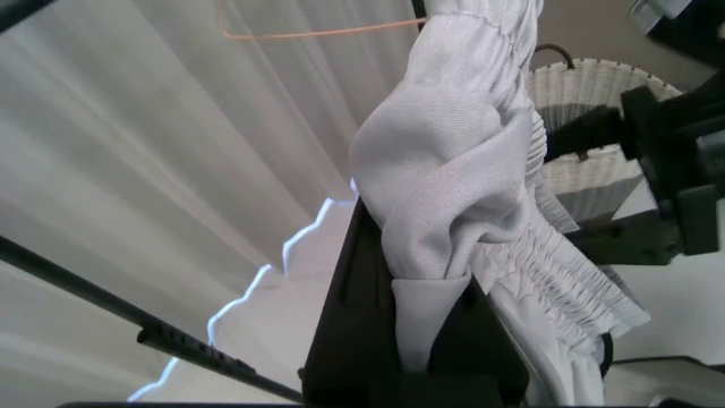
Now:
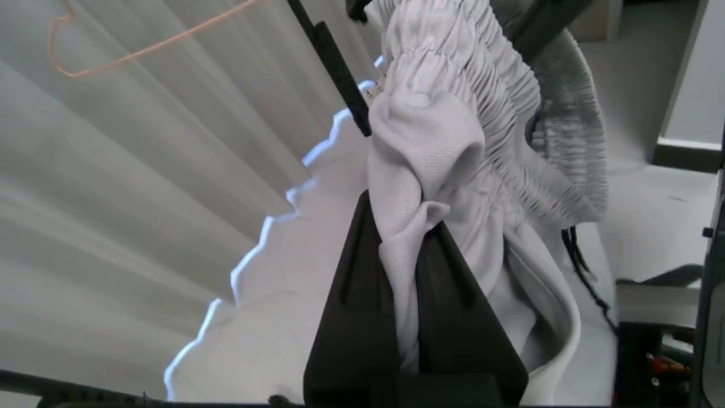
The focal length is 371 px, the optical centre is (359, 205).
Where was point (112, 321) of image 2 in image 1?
[177, 263]
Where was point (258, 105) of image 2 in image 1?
[346, 93]
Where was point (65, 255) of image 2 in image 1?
[153, 197]
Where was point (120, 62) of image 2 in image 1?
[237, 33]
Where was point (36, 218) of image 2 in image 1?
[139, 160]
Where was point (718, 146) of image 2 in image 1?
out of view
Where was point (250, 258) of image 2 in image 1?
[305, 234]
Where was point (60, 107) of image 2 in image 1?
[179, 65]
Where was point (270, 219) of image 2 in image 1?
[329, 201]
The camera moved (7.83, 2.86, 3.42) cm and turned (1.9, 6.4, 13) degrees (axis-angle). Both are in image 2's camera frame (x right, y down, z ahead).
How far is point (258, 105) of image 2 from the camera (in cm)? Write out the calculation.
In image 1: (346, 93)
Lens distortion: small
Without the rotation = (346, 93) rotated by (-1.9, -6.4, -13) degrees = (281, 115)
Parallax in x = 281 - 258 = 23 px
Pixels from centre = 281 - 359 = -78 px
Depth = (focal length × move right - pixels from centre × move ahead) / parallax = (371 × 7.83 - (-78) × 3.42) / 23 = (2904.93 - (-266.76)) / 23 = 3171.69 / 23 = 137.9 cm
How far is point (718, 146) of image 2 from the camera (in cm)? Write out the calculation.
In image 1: out of view, so can't triangulate
Estimated depth ≈ 92.0 cm
